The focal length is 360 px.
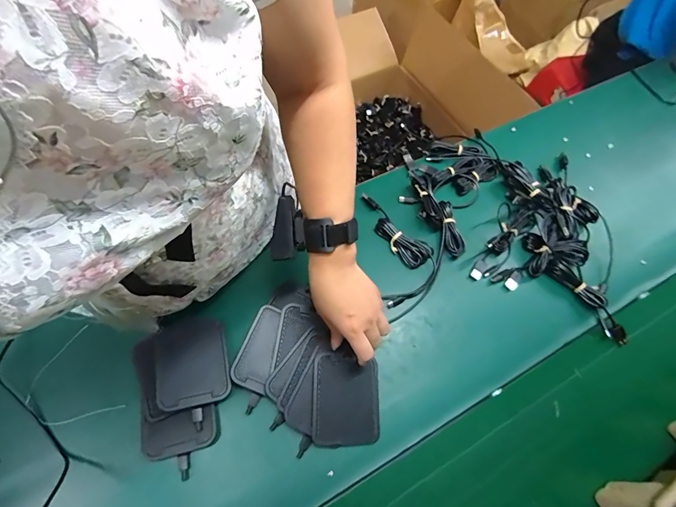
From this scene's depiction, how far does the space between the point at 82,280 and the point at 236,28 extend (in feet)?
0.507

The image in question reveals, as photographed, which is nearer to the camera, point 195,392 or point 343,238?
point 343,238

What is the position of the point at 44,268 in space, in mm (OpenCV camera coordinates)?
(-144, 7, 179)

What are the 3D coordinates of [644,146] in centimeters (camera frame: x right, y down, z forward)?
(58.1, -20.3, 69.0)

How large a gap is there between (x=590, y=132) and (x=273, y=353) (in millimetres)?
690

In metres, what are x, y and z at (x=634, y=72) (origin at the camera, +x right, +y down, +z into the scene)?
(0.608, -0.370, 0.747)

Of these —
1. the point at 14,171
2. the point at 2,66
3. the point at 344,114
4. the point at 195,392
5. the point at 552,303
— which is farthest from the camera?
the point at 552,303

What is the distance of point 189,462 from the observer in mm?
401

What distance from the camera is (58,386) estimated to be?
17.02 inches

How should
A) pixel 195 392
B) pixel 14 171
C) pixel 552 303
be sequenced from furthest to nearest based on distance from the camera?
pixel 552 303 > pixel 195 392 > pixel 14 171

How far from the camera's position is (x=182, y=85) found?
16.5 centimetres

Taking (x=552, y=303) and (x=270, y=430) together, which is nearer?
(x=270, y=430)

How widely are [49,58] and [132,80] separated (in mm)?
28

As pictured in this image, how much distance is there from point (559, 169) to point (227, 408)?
0.628 meters

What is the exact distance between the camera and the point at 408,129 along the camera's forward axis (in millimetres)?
1146

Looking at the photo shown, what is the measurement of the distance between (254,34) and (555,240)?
507mm

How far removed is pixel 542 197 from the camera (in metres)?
0.551

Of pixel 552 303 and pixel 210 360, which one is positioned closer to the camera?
pixel 210 360

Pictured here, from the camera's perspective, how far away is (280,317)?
463 mm

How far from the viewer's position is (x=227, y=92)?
0.186 metres

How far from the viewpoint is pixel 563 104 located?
0.694 m

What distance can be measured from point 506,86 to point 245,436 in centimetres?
92.8

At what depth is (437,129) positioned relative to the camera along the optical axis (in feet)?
3.684
